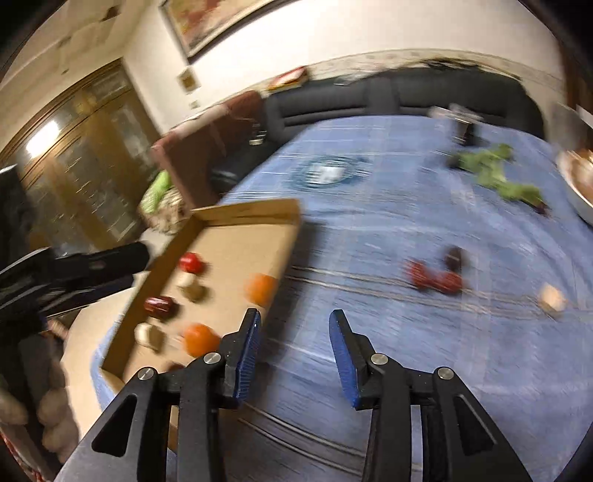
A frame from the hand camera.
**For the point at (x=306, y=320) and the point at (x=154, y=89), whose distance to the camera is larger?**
the point at (x=154, y=89)

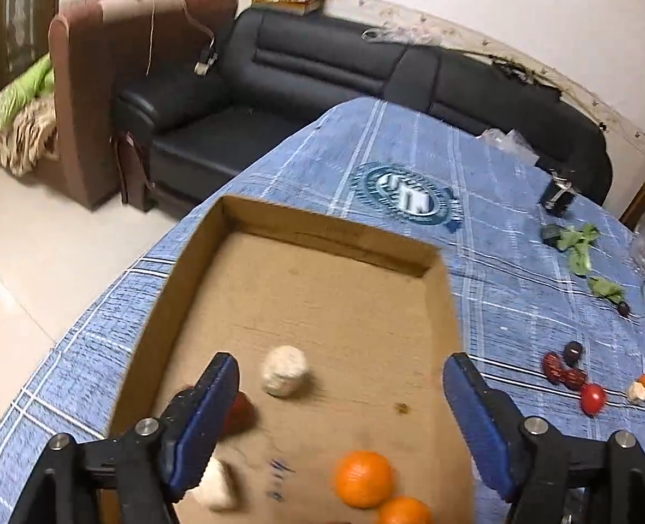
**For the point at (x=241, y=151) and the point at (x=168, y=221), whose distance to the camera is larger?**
the point at (x=168, y=221)

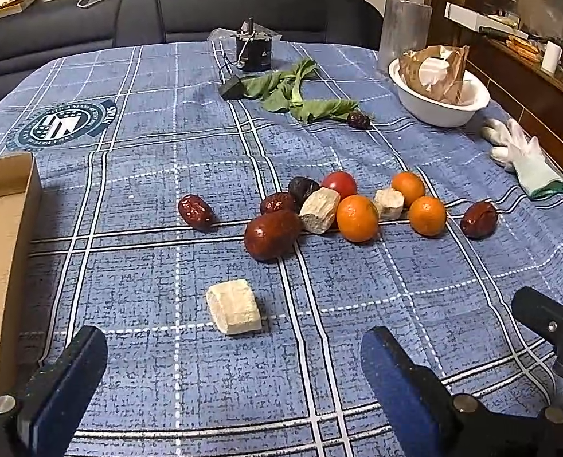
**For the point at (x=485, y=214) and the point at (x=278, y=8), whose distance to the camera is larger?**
the point at (x=278, y=8)

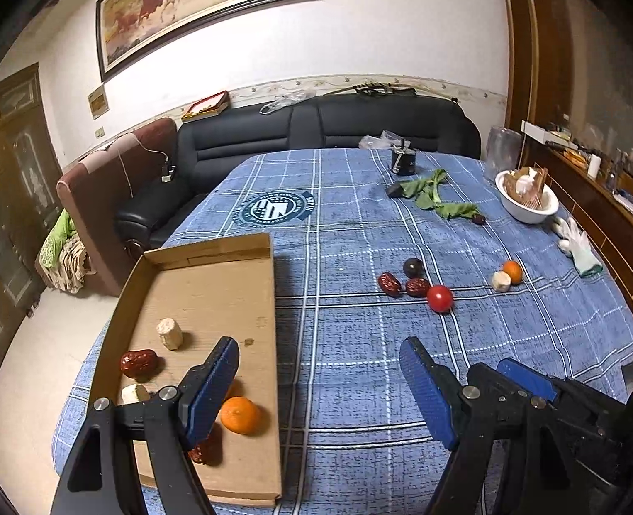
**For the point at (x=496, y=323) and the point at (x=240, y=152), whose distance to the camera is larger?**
the point at (x=240, y=152)

